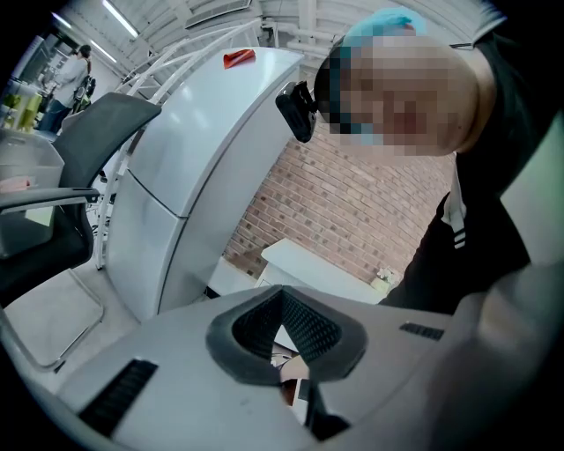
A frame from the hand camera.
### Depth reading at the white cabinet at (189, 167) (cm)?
35.7 cm

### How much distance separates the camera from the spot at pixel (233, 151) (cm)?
43.9 cm

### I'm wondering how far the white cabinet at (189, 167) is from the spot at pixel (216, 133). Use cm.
13.8 cm

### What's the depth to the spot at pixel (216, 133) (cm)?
35.0 cm

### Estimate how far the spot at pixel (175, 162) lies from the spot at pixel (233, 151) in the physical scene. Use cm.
20.8 cm

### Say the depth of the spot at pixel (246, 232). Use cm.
94.8 cm

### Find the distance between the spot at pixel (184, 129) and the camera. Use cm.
36.2 cm

